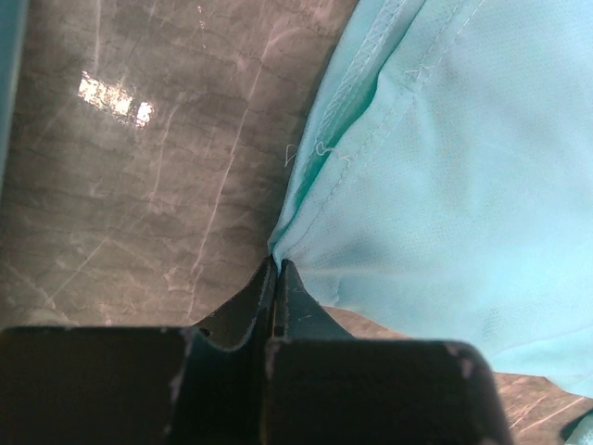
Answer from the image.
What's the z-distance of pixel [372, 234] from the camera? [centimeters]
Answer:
15.5 centimeters
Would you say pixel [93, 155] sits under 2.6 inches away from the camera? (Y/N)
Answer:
N
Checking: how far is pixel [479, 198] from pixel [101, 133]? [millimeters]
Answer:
151 millimeters
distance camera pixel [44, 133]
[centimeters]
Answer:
11.4 centimeters
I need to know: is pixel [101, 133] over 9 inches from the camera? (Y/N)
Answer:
N
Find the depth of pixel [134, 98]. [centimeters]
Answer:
11.4 centimeters
